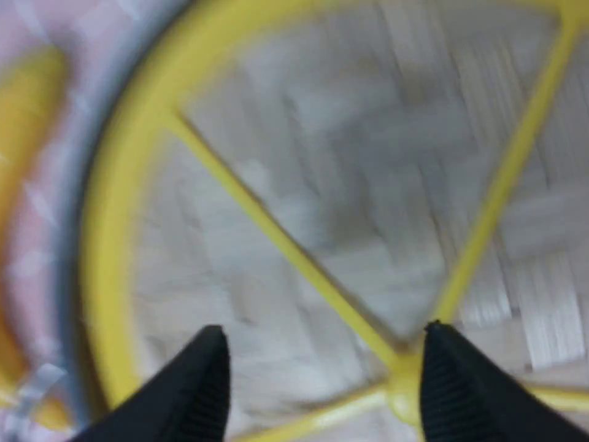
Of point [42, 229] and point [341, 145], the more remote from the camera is point [42, 229].
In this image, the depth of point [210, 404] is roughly 10.2cm.
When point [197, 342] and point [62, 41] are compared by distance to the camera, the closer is point [197, 342].
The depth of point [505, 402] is 8.3cm.
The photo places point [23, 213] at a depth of 28.2cm.
